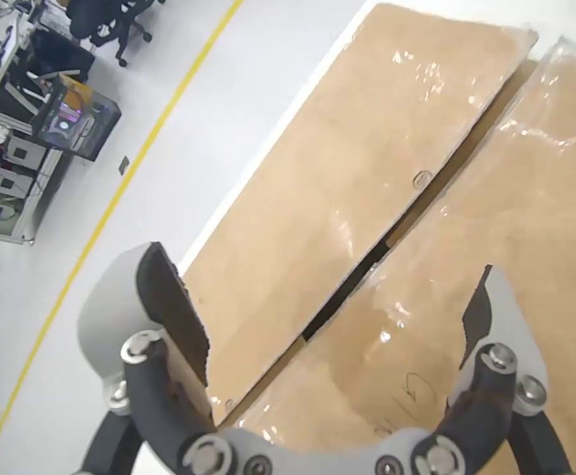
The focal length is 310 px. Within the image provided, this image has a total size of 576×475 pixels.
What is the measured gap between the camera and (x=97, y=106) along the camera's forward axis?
7.974 feet

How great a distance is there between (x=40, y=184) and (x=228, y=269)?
3.399 meters

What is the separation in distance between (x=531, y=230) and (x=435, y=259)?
0.043 meters

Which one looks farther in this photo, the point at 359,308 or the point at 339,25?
the point at 339,25

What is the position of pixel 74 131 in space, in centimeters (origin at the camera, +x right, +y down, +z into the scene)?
(-156.8, -77.6, 244.4)

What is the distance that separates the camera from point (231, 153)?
1.584 meters

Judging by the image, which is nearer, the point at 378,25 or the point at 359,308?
the point at 359,308

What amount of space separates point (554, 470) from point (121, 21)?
10.740 ft

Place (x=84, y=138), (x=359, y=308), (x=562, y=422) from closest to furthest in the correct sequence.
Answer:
(x=562, y=422) → (x=359, y=308) → (x=84, y=138)

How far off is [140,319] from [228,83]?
74.49 inches

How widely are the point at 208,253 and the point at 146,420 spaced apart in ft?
0.579

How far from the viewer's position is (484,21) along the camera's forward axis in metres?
0.314

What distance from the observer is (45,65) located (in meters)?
3.021

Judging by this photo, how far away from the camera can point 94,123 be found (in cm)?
247.3

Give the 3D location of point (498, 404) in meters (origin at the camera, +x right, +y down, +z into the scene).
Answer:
(0.050, 0.040, 0.065)

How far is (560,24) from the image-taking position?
26.4 cm

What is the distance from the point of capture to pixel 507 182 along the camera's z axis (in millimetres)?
130

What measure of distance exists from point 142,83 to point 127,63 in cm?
47.2

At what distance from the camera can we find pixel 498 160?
0.134 m

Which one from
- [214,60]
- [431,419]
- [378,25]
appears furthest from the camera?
[214,60]

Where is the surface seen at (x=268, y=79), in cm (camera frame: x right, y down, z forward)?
(-9.3, -76.7, 155.3)

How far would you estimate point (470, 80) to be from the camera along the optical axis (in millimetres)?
148

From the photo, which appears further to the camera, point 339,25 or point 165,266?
point 339,25
